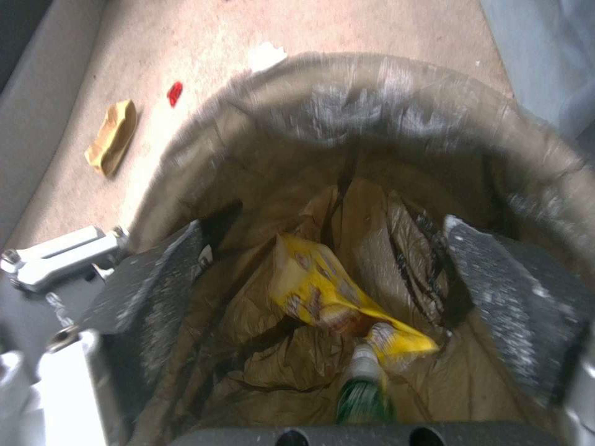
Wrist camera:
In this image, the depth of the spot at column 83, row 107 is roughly 114.1 centimeters.
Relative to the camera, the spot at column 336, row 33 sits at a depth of 80.8 centimeters.
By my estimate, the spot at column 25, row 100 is 94.1 centimeters from the camera.
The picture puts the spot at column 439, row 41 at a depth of 68.5 centimeters.
